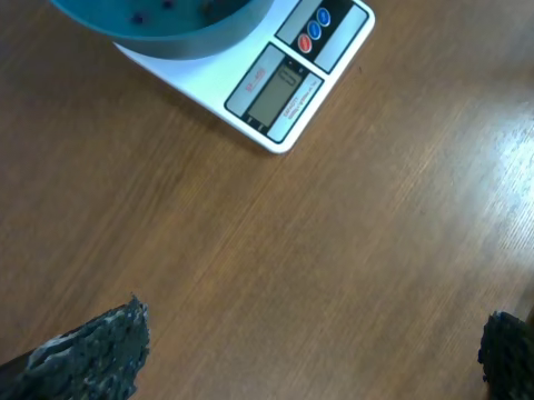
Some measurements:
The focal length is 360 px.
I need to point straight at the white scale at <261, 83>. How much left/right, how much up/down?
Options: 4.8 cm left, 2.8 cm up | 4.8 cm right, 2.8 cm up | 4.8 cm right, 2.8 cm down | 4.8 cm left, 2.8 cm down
4.8 cm left, 2.8 cm up
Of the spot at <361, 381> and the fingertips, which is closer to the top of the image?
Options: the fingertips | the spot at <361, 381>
the fingertips
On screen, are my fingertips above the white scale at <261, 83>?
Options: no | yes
no
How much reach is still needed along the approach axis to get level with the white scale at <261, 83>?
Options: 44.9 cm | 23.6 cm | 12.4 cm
23.6 cm
